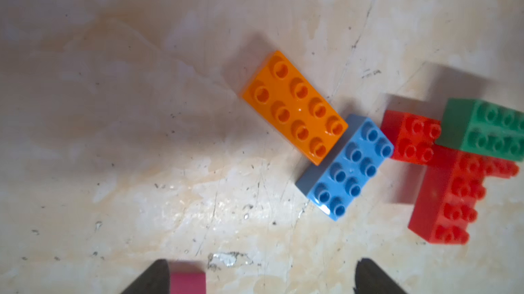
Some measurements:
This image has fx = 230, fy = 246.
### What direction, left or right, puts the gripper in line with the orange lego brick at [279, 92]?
Right, judging by the image.

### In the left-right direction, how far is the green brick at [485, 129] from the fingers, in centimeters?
From here, 15.0 centimeters right.

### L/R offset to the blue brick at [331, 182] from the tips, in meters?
Roughly 0.047 meters right.

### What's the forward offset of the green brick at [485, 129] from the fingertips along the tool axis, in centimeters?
7.8 centimeters in the pointing direction.

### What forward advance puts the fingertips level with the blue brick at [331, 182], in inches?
Around 2.4 inches forward.

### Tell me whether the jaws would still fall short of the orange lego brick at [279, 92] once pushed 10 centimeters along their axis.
No.

